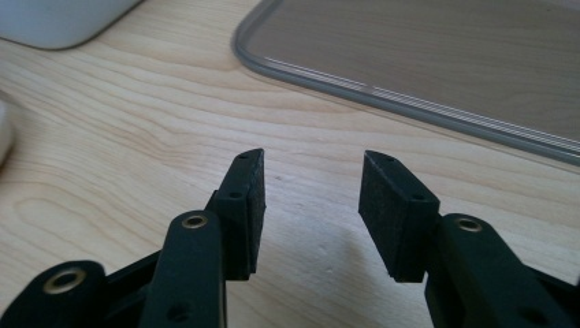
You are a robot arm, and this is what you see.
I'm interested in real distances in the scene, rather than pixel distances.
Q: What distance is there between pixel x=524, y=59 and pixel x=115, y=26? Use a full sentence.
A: The vector from pixel x=524, y=59 to pixel x=115, y=26 has a length of 0.273 m.
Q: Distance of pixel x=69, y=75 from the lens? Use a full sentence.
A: Pixel x=69, y=75 appears at a camera distance of 0.188 m.
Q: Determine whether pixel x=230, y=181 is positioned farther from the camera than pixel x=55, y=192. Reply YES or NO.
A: NO.
